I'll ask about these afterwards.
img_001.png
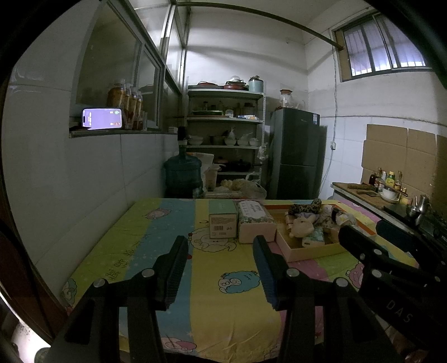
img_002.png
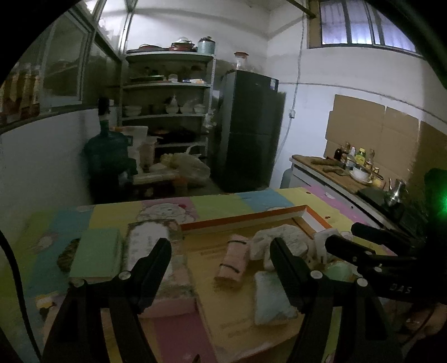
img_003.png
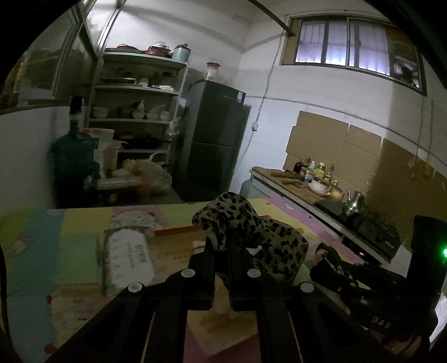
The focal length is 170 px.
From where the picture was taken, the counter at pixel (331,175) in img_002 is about 91cm away.
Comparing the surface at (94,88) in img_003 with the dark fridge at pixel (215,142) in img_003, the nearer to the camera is the surface at (94,88) in img_003.
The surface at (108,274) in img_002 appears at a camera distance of 14cm.
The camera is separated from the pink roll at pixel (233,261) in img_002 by 24cm.
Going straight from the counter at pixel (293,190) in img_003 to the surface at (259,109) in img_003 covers 136cm.
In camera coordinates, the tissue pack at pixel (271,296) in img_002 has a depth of 18cm.
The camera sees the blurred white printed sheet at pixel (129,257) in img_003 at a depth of 19cm.
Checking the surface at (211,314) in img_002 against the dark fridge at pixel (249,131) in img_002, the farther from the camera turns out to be the dark fridge at pixel (249,131) in img_002.
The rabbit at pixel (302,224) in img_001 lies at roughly 35cm from the camera.
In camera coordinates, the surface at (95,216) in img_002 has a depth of 32cm.
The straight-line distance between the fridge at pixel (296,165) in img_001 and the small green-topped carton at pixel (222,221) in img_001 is 196cm.
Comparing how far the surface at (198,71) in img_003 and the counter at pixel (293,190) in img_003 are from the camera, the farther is the surface at (198,71) in img_003.
